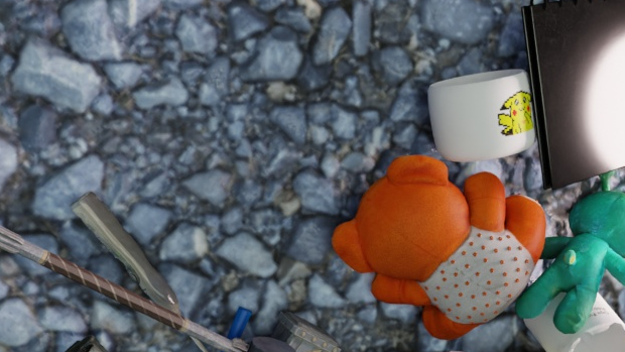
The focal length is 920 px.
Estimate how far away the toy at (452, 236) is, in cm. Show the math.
Edge pixels: (364, 193), (520, 295)
Real span ≈ 16.9 cm
Span in pixels = sqrt((520 - 364)^2 + (295 - 193)^2) = 186 px
Distance from the camera = focal length * real span / span in pixels = 920 * 16.9 / 186 = 83.6 cm
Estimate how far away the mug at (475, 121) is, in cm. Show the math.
Edge pixels: (429, 115), (532, 115)
Real span ≈ 9.3 cm
Span in pixels = 532 - 429 = 103 px
Distance from the camera = focal length * real span / span in pixels = 920 * 9.3 / 103 = 83.1 cm
